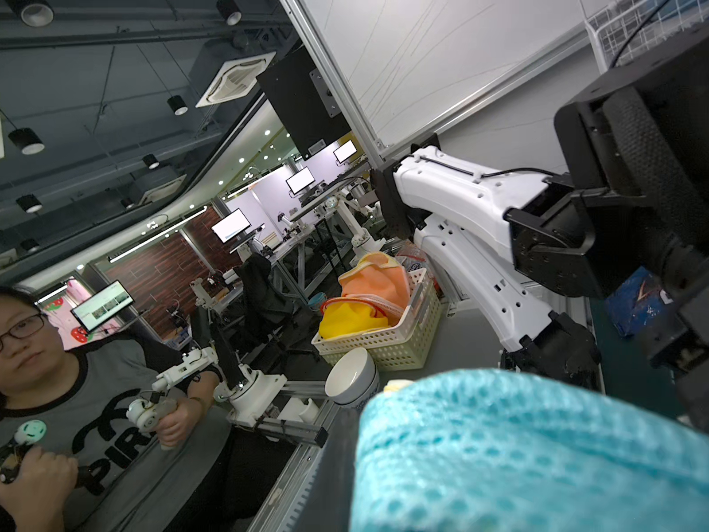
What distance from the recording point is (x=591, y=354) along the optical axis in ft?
1.08

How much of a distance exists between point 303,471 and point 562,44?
0.82m

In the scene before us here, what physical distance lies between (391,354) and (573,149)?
0.55 meters

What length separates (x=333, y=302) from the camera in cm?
75.6

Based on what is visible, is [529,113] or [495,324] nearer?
[495,324]

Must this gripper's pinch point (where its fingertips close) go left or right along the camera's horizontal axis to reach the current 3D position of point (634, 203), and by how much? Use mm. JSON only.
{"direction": "right", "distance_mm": 149}

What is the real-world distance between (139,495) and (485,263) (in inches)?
34.54

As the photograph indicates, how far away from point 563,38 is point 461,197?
1.148ft

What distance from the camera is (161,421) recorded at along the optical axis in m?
0.71

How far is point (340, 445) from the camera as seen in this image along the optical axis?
0.256ft

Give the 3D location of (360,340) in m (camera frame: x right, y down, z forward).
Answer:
(0.017, 0.160, 0.695)

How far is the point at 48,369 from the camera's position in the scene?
0.69 m

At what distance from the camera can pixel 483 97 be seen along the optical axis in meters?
0.53

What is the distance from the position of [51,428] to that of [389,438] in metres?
0.94

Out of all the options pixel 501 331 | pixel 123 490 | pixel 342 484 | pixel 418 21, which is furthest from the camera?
pixel 123 490

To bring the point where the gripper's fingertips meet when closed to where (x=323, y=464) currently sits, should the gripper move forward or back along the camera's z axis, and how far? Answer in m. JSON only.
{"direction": "back", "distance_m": 0.022}

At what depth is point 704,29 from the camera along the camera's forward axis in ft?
0.42

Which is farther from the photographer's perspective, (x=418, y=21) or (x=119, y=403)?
(x=119, y=403)

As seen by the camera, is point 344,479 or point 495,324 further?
point 495,324

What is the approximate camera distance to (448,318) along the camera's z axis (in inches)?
29.50

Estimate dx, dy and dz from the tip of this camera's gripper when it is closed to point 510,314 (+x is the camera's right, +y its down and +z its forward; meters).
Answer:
(0.182, 0.005, 0.256)

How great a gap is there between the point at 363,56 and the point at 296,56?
22.6 cm

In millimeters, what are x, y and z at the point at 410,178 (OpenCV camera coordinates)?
(70, -101, 368)

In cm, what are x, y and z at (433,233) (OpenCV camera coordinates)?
(10.8, -4.2, 40.4)

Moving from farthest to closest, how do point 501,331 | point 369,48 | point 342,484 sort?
point 369,48 → point 501,331 → point 342,484

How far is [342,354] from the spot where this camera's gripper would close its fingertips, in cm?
67.5

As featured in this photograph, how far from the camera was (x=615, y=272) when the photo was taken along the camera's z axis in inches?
7.54
